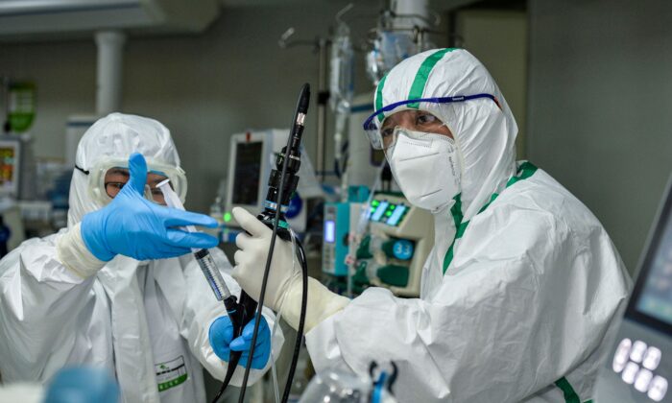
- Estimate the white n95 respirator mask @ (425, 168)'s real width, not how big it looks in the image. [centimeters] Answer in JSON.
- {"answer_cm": 13}
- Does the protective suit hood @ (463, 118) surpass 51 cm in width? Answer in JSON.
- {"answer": false}
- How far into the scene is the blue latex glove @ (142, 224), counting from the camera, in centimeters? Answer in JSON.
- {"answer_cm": 132}
